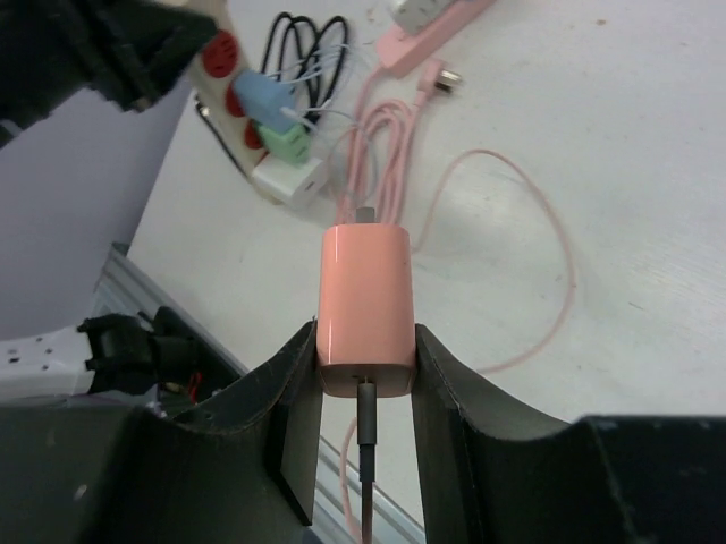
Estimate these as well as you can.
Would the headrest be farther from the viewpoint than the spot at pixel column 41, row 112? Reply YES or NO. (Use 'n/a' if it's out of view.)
n/a

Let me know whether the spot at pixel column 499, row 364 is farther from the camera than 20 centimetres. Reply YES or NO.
YES

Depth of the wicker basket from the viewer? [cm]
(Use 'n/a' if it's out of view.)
n/a

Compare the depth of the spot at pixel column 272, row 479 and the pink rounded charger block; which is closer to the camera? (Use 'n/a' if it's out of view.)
The spot at pixel column 272, row 479

